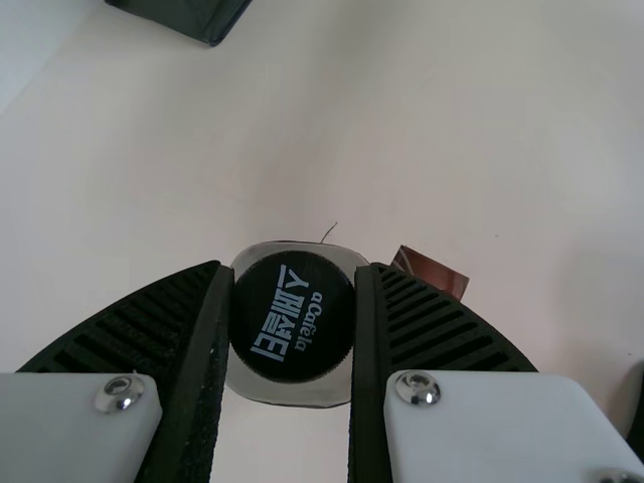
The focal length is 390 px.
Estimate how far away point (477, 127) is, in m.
0.346
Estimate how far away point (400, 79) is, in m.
0.361
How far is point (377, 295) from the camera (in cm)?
10.5
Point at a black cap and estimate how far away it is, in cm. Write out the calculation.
Position in the image: (294, 299)
Opposite edges: (289, 382), (294, 252)
Apparent span = √((294 - 289)² + (382 - 252)²) = 130 px
True span ≈ 3.6 cm
Depth = focal length · true span / apparent span = 390 · 3.6 / 130 = 10.8 cm
